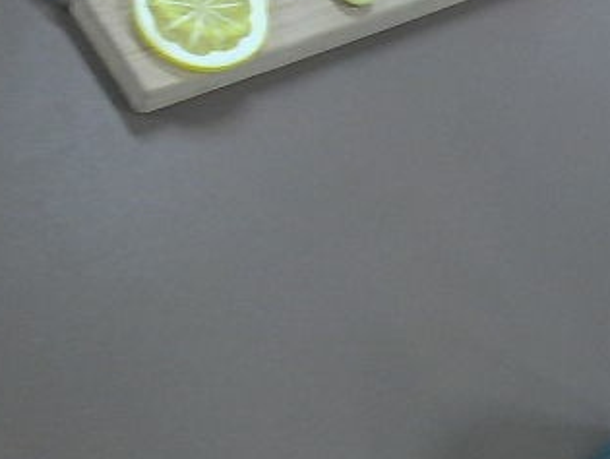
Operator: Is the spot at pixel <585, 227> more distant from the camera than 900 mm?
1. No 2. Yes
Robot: 1
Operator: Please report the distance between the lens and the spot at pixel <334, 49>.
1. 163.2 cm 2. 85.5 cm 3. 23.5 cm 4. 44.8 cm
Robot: 4
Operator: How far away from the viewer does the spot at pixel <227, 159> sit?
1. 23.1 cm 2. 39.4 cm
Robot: 2
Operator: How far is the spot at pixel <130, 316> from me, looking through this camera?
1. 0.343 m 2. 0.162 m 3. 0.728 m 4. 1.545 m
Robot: 1
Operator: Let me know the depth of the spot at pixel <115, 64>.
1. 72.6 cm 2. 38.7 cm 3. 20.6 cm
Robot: 2
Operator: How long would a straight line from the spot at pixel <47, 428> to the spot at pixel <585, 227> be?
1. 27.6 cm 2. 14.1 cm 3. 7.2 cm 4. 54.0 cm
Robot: 1
